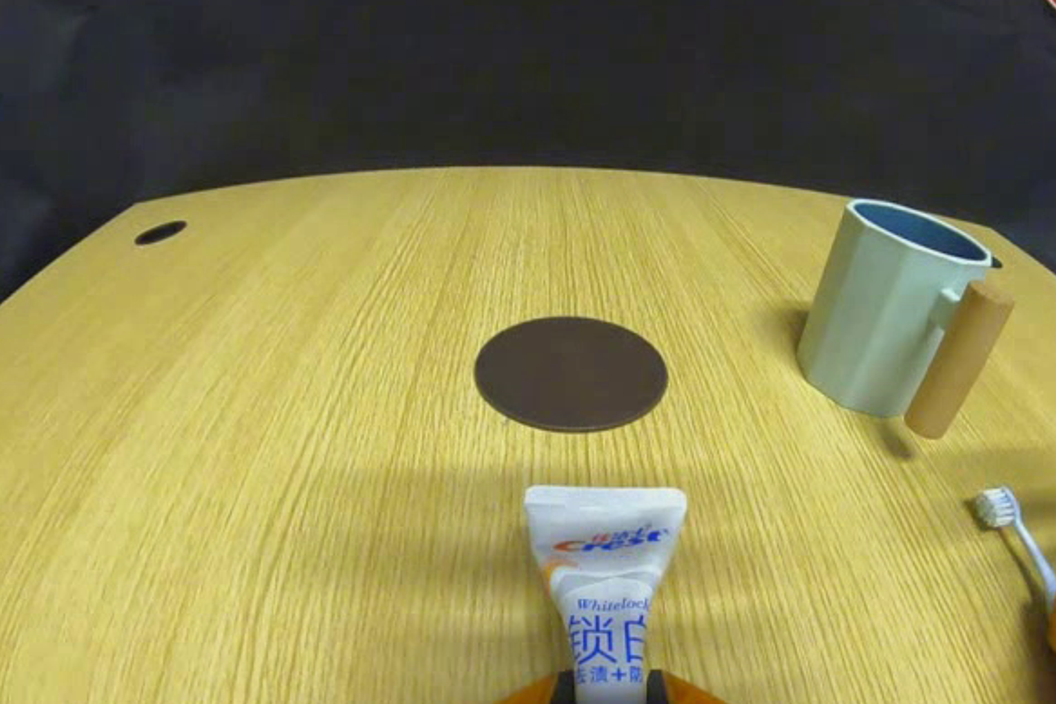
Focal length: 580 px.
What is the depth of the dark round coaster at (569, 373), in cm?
27.5
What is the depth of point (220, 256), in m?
0.345
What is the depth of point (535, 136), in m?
0.477
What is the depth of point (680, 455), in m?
0.238
